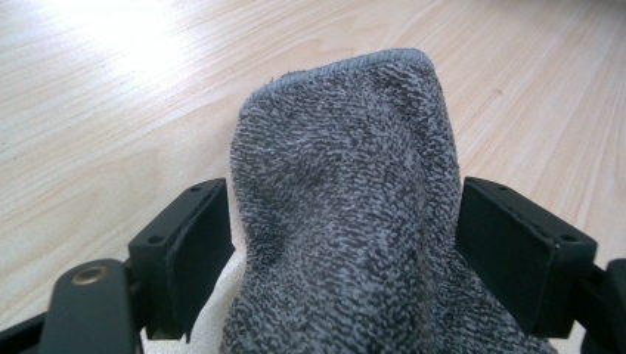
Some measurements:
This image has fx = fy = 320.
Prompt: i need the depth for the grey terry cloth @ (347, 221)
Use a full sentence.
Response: The camera is separated from the grey terry cloth @ (347, 221) by 9.2 cm.

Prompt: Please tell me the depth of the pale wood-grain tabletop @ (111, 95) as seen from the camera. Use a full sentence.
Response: In this image, the depth of the pale wood-grain tabletop @ (111, 95) is roughly 16.6 cm.

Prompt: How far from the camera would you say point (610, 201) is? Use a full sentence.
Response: The depth of point (610, 201) is 16.4 cm.

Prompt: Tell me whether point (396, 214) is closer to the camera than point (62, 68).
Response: Yes.

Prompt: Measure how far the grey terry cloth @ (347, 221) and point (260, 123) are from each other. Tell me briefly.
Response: Straight-line distance, the grey terry cloth @ (347, 221) to point (260, 123): 5.0 cm.

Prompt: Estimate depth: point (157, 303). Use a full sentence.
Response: The image puts point (157, 303) at a depth of 6.3 cm.

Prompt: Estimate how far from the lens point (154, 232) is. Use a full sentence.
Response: The scene depth at point (154, 232) is 6.6 cm.

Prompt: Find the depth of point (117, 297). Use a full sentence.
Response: Point (117, 297) appears at a camera distance of 5.5 cm.

